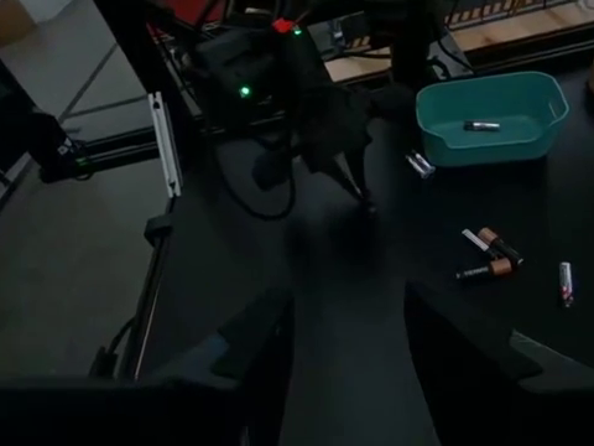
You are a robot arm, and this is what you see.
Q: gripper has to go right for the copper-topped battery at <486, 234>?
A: yep
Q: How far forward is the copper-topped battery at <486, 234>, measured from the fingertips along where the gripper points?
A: ~275 millimeters
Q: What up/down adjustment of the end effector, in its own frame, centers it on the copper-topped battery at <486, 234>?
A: down by 93 millimeters
